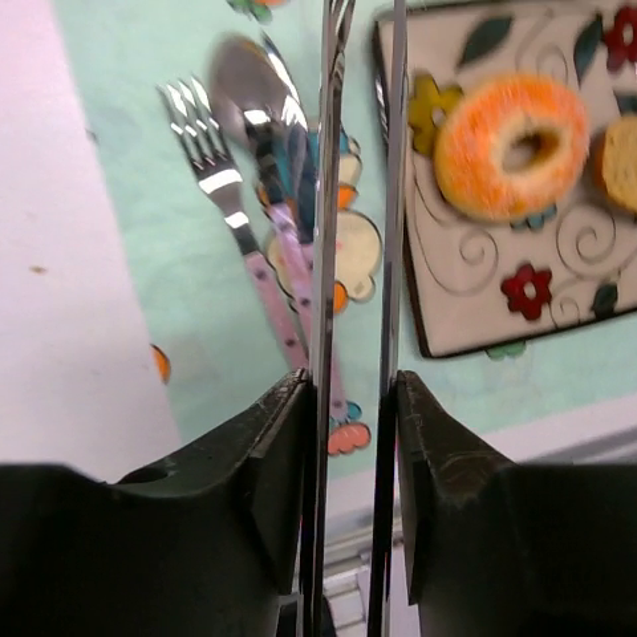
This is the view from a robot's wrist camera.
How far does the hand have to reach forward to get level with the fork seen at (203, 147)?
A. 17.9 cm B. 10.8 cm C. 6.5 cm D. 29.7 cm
A. 17.9 cm
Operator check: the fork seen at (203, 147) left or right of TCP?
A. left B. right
A. left
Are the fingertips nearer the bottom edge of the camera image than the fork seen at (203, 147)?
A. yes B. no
A. yes
